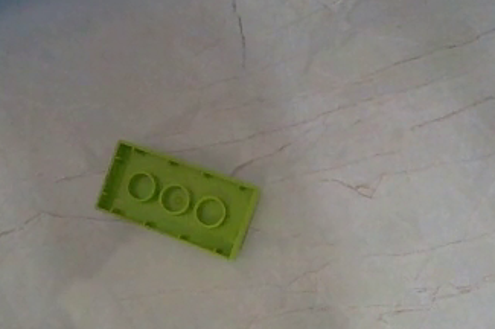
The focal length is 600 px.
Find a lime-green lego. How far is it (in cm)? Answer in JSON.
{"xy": [189, 203], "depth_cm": 25.2}
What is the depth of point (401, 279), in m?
0.235
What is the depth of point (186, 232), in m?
0.251
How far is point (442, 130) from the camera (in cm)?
23.3
